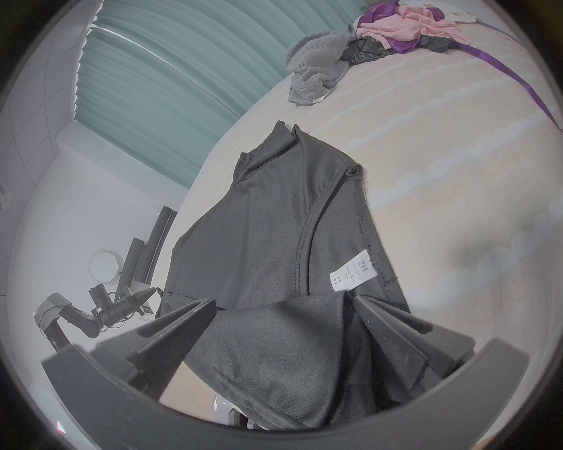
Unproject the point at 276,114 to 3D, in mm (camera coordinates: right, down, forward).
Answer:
(-14, -326, 387)

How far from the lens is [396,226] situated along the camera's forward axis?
0.089 m

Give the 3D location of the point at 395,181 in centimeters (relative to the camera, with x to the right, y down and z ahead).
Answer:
(9.0, -3.4, 10.0)

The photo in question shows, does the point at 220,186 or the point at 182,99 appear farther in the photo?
the point at 182,99

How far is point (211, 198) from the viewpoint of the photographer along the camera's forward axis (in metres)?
0.411

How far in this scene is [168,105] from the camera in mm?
1189

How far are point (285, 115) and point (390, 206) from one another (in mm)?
350

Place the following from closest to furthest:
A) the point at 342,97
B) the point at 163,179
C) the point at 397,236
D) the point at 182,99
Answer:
the point at 397,236
the point at 342,97
the point at 182,99
the point at 163,179

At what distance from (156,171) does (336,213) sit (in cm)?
289.4

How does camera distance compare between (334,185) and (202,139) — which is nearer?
(334,185)

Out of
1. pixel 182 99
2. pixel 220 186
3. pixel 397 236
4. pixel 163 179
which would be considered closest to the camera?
pixel 397 236

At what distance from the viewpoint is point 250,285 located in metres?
0.152

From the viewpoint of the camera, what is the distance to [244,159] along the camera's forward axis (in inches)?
12.20

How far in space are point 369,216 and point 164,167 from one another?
9.320 ft

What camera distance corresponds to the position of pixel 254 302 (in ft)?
0.455

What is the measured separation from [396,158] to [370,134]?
1.96 inches

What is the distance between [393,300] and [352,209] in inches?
2.88

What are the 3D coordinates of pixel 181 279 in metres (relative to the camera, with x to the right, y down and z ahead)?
(-0.248, 0.137, 0.323)

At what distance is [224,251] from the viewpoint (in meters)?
0.222

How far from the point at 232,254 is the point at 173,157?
2.457 meters

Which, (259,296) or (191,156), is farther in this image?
(191,156)

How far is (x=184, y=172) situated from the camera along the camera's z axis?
210.8 cm

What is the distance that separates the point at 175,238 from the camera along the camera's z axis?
0.583m
